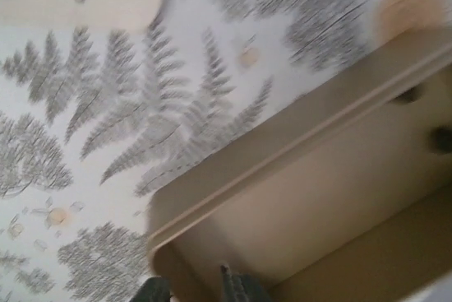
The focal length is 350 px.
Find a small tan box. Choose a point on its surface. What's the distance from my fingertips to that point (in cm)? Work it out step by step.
Where the fingertips would meet: at (202, 295), depth ≈ 9.5 cm
Small tan box: at (347, 203), depth ≈ 22.2 cm
Ahead = object depth − fingertip depth = 22.2 − 9.5 = 12.7 cm
Right of the fingertips ≈ 9.4 cm
Down from the fingertips ≈ -1.2 cm
Total distance = √(ahead² + right² + down²) = √(12.7² + 9.4² + (-1.2)²) = 15.8 cm
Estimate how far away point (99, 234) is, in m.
0.217
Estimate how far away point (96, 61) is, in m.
0.187
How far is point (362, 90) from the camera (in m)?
0.156
